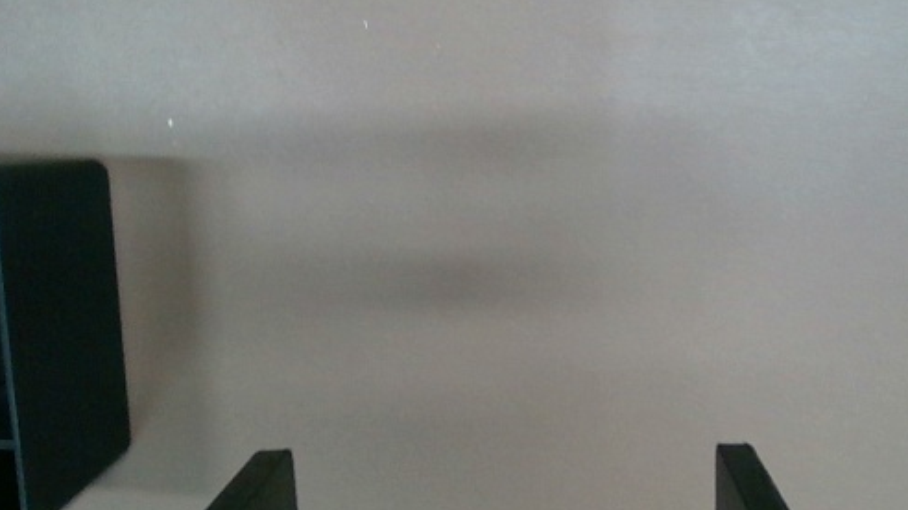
What is the depth gap between the gripper fingertips and the box located at (32, 342), along the approach direction only?

25.7 centimeters.

What lateral offset separates the box located at (32, 342) from the gripper's fingertips?

Left 29.9 centimeters.

